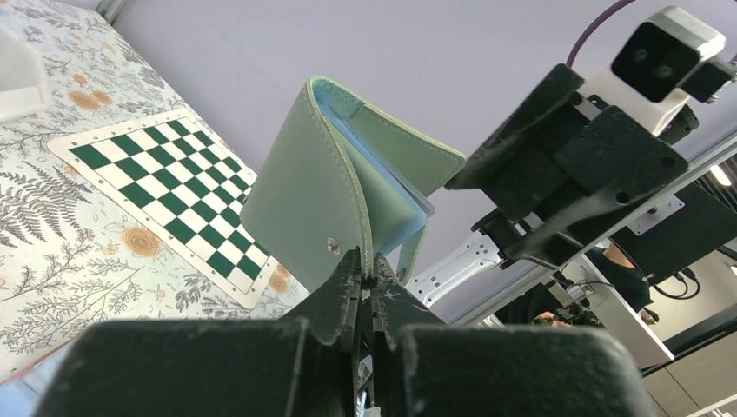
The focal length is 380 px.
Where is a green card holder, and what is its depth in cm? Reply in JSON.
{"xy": [323, 208], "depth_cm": 13.6}
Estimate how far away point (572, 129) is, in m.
0.25
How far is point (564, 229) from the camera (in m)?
0.24
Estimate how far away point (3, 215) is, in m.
0.36
